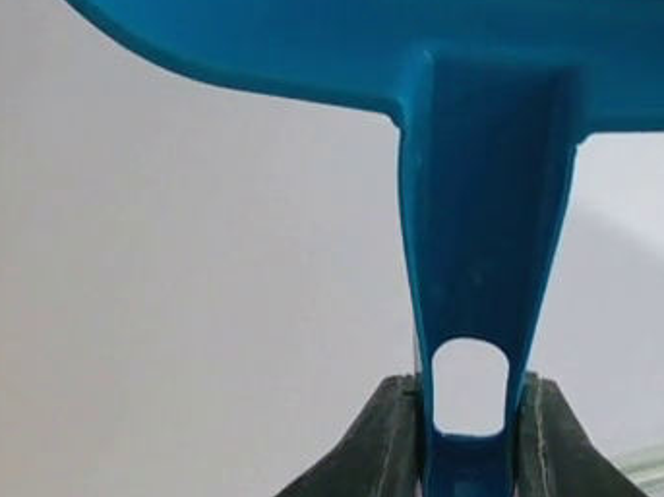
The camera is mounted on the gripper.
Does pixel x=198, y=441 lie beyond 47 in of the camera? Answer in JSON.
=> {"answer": false}
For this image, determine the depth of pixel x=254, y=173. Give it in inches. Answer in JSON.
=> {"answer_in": 18.1}
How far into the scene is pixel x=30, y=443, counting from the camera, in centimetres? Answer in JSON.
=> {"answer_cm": 58.9}
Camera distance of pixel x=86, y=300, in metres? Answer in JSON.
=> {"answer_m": 0.506}
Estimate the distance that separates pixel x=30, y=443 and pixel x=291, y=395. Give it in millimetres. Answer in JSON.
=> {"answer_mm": 175}
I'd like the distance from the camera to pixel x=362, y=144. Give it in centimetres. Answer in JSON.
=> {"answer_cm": 45.8}
